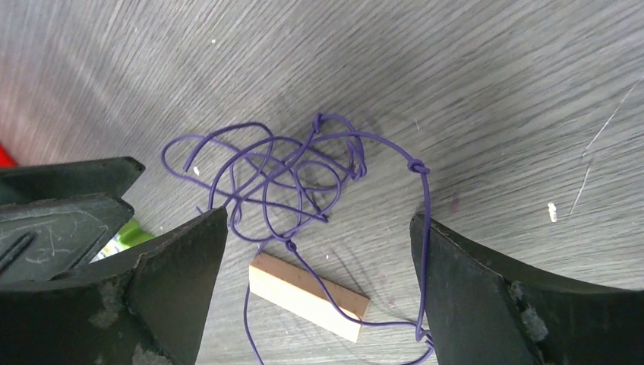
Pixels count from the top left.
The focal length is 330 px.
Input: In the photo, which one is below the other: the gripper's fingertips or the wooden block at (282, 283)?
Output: the wooden block at (282, 283)
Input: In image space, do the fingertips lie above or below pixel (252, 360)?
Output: above
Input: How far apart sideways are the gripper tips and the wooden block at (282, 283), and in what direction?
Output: 2 centimeters to the left
